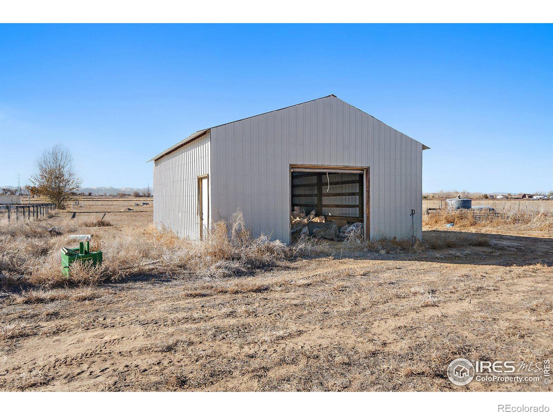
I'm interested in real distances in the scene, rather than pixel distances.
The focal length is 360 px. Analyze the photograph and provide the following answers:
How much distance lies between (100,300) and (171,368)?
307cm

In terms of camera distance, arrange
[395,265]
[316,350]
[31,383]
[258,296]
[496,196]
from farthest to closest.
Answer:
[496,196]
[395,265]
[258,296]
[316,350]
[31,383]

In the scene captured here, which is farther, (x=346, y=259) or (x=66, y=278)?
(x=346, y=259)

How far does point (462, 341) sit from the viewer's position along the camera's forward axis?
4238 millimetres

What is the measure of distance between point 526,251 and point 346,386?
11.4m

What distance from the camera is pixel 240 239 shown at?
32.2 ft

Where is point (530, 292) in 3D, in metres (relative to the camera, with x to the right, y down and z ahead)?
(4.67, 1.56, 6.54)

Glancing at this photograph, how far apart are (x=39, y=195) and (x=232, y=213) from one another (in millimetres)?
36258

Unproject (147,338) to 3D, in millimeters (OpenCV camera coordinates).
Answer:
(-1588, 1614, 4383)

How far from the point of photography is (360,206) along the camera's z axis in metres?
14.2

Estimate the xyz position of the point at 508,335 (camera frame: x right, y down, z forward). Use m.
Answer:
(2.89, 1.59, 4.44)

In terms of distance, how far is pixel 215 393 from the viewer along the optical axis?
313 centimetres

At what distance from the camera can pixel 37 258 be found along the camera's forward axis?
335 inches

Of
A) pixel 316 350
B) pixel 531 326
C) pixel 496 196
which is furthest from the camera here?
pixel 496 196

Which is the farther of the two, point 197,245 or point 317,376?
point 197,245

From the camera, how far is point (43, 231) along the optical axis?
49.4 feet

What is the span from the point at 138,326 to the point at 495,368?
425 centimetres

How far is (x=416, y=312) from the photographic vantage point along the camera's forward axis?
537 centimetres

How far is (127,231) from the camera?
52.1ft

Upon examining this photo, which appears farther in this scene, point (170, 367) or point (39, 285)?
point (39, 285)

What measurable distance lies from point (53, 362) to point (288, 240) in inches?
308

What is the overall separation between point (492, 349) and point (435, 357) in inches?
30.5

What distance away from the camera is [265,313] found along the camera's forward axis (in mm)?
5309
